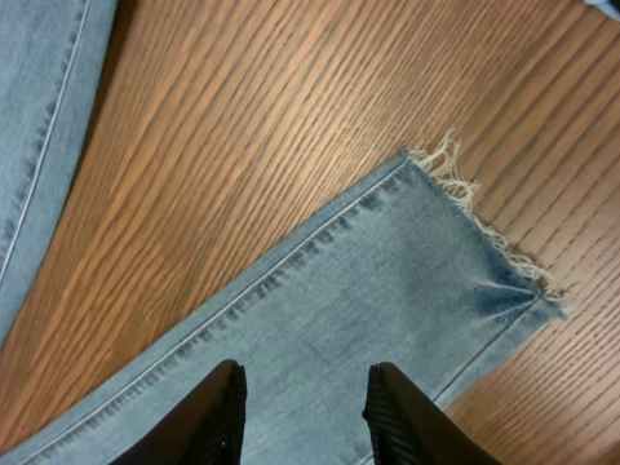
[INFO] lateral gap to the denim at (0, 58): left 20.3 cm
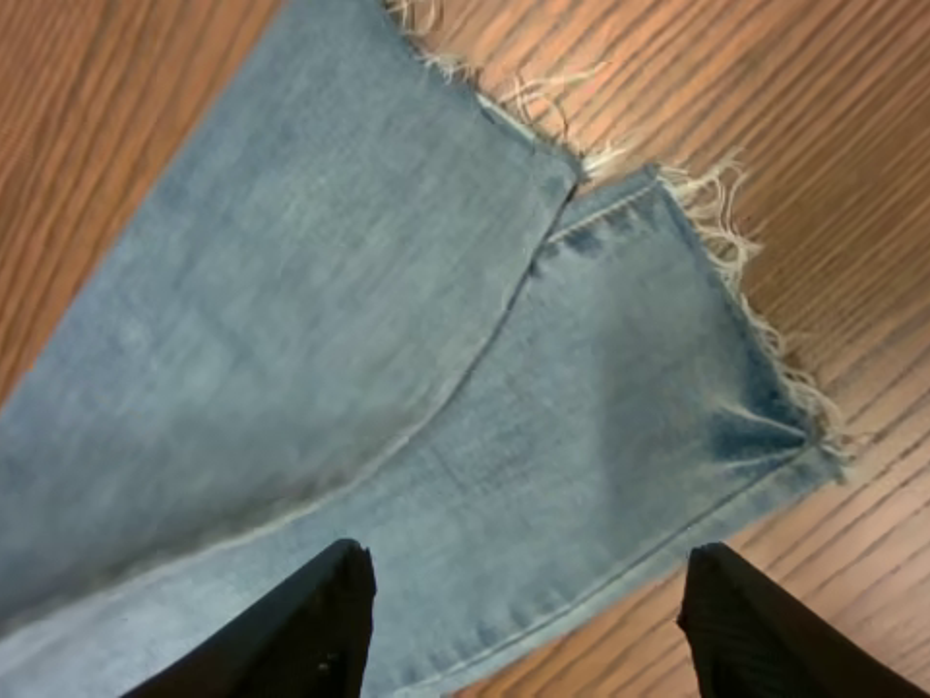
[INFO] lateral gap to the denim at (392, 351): left 5.4 cm
